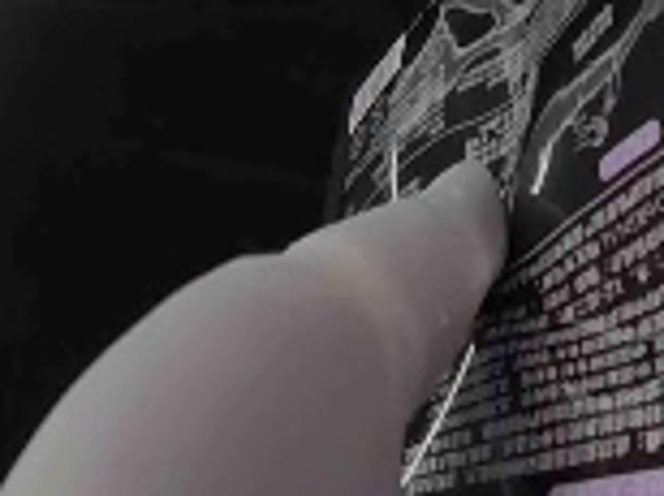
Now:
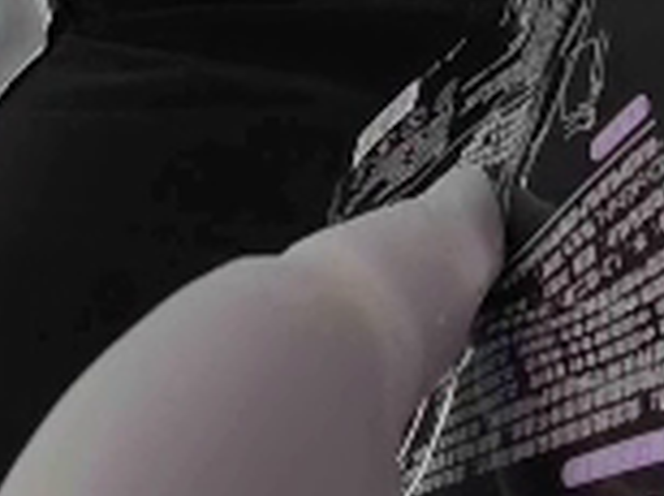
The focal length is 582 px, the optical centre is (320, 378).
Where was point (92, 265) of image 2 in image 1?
[78, 161]
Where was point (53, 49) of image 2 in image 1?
out of view
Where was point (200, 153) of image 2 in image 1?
[192, 47]
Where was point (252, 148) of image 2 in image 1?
[246, 45]
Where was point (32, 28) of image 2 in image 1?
out of view
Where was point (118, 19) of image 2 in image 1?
out of view
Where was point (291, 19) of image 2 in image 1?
out of view
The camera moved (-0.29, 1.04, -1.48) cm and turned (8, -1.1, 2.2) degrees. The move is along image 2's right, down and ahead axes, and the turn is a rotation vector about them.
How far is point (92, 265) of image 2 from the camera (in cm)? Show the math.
Match in image 1: (78, 161)
Lens distortion: too large to triangulate
Depth ≈ 93.3 cm
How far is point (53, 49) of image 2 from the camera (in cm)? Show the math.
Match in image 1: out of view, so can't triangulate
Depth ≈ 132.8 cm
